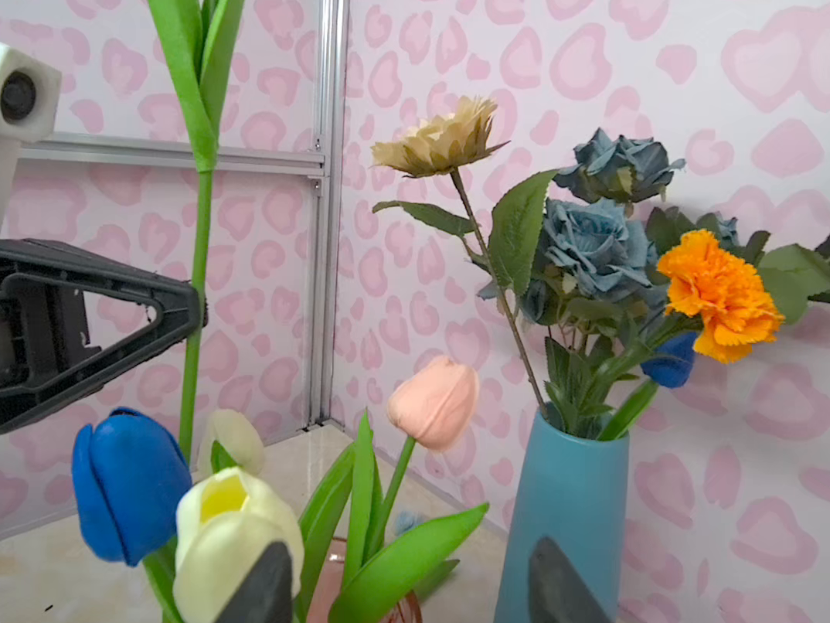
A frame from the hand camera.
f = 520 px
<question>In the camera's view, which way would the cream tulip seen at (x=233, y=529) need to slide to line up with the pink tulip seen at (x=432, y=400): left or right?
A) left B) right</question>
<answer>B</answer>
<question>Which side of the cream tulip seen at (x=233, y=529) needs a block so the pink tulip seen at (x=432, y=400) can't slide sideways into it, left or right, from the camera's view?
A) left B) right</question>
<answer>B</answer>
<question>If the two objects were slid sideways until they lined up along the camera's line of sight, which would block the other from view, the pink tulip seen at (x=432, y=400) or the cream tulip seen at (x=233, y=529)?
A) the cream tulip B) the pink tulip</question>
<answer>A</answer>
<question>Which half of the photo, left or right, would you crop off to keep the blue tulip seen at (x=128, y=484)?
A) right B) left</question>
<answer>A</answer>
